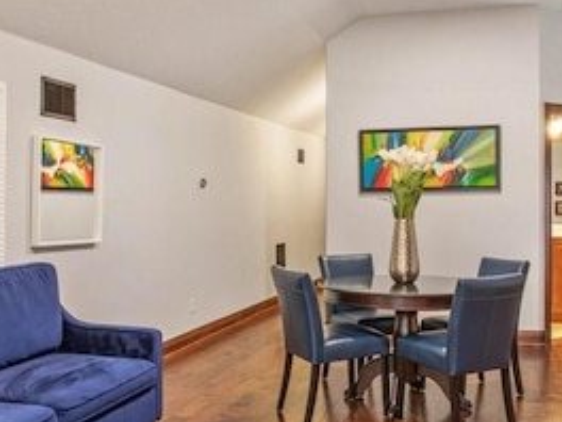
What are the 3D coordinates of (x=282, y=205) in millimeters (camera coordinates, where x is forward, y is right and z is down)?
(8441, 29, -60)

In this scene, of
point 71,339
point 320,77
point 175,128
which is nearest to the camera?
point 71,339

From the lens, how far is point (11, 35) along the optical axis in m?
4.00

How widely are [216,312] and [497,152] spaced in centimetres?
294

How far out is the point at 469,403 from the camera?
4.02m

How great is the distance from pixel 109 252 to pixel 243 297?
259 centimetres

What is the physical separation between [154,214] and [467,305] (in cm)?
288

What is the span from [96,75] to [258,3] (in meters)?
1.26

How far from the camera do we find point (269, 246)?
7.99m

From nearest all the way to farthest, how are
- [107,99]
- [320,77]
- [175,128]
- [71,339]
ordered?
[71,339] → [107,99] → [175,128] → [320,77]

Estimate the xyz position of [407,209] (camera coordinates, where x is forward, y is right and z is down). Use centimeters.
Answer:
(416, 77, 0)

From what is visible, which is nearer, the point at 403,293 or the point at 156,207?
the point at 403,293

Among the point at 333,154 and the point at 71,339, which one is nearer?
the point at 71,339

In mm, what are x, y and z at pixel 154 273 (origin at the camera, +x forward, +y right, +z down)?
(5451, -969, 490)

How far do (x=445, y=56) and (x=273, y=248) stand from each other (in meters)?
3.11

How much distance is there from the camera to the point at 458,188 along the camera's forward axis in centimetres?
602

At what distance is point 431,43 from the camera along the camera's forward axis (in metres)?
6.15

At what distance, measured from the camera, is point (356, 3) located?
592cm

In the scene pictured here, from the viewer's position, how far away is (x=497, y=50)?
234 inches

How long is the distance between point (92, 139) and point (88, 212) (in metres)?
0.49

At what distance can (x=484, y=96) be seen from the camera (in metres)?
5.98

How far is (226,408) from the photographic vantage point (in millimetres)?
4127
